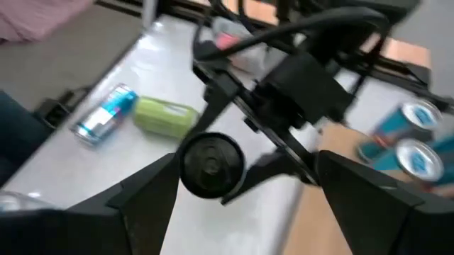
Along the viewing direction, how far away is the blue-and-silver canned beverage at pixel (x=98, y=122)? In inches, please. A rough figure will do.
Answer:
17 in.
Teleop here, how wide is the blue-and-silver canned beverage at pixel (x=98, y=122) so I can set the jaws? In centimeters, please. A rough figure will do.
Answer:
5 cm.
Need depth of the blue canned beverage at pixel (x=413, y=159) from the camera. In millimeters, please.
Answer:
283 mm.
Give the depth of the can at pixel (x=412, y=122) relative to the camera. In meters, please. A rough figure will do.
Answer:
0.31 m.
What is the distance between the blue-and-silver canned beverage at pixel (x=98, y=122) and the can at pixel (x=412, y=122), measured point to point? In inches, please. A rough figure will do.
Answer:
20 in.
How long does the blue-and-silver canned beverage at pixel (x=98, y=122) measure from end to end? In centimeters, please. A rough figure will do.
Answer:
13 cm.
